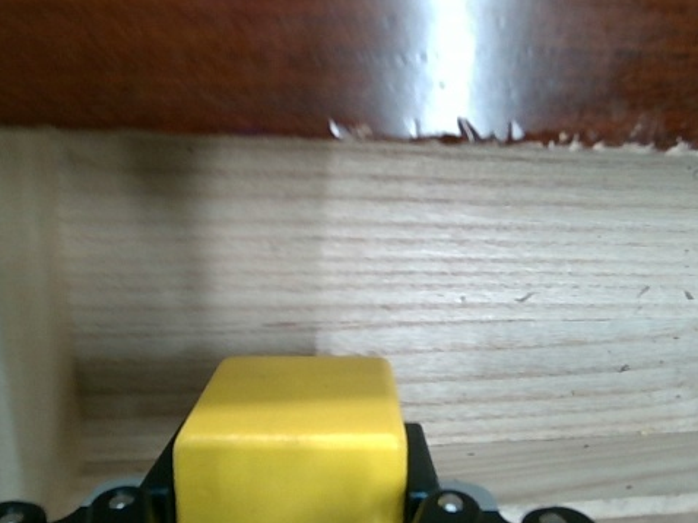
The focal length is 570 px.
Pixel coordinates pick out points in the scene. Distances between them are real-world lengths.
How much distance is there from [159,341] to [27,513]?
4.13 inches

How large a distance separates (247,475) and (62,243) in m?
0.125

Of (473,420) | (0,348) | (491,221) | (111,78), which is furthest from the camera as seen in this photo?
(473,420)

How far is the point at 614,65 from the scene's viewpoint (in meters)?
0.117

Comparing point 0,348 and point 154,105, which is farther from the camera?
point 0,348

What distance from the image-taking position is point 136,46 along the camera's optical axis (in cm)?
10.3

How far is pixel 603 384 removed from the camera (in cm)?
24.4

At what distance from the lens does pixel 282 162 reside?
0.202 m

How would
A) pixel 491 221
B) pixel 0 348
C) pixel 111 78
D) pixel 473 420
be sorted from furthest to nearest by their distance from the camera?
pixel 473 420
pixel 491 221
pixel 0 348
pixel 111 78

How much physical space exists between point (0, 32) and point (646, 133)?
0.130 metres

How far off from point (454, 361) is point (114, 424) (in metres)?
0.136

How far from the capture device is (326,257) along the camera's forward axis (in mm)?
213

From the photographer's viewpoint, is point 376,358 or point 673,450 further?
point 673,450

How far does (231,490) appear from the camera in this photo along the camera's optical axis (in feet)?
0.389

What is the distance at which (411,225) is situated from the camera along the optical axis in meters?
0.214

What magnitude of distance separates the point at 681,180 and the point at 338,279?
14.3 cm

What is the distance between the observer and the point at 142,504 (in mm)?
115

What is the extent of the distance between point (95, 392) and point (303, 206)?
10.6 centimetres

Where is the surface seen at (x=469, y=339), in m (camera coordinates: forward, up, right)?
(0.229, -0.031, 0.048)

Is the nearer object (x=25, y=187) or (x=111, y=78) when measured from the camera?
(x=111, y=78)

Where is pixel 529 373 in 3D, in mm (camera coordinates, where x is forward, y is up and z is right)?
(237, -47, 75)

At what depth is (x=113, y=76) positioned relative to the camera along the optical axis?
0.104 meters

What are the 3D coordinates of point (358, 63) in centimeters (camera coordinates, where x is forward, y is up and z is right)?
(10.9, 3.9, 0.2)
